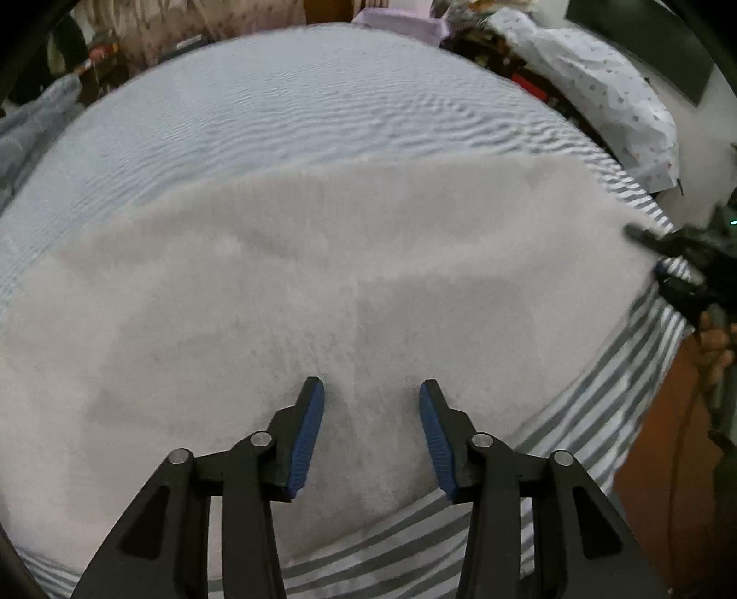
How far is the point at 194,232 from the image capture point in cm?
18.5

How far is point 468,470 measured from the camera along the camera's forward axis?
0.211 ft

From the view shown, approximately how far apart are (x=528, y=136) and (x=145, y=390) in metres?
0.518

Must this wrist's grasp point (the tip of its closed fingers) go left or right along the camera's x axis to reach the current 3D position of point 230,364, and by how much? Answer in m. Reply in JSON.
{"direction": "left", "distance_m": 0.079}

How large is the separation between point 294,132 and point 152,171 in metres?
0.175

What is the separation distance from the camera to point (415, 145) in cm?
25.4

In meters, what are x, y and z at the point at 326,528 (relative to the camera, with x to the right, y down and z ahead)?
(-0.021, 0.112, 0.112)

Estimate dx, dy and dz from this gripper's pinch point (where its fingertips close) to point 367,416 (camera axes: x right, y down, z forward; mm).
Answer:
(0, 21, 11)

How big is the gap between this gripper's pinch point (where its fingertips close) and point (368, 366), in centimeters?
2.3

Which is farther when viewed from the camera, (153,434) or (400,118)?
(400,118)

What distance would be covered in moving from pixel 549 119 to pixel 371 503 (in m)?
0.625

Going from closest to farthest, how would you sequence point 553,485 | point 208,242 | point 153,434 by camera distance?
point 553,485 < point 153,434 < point 208,242

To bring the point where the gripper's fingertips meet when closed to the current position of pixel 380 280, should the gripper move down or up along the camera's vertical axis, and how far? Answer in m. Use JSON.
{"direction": "up", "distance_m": 0.053}

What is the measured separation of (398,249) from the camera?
0.189 metres

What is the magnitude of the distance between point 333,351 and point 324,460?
2.36 inches

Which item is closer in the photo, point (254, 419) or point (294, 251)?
point (254, 419)

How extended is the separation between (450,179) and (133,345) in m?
0.288

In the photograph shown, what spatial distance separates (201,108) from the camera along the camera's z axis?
308 mm

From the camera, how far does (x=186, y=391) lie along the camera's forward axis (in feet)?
0.453

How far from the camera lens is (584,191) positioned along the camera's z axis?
244 mm

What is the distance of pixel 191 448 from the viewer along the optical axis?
0.411ft

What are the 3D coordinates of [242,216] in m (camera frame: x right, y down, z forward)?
(-0.095, -0.071, 0.191)

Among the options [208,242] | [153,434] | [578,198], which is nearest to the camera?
[153,434]

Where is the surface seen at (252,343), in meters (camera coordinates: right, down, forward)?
(-0.067, 0.019, 0.154)

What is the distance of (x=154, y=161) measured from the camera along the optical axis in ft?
0.771

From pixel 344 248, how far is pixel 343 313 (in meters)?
0.048

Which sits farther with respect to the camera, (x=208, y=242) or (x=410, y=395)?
(x=208, y=242)
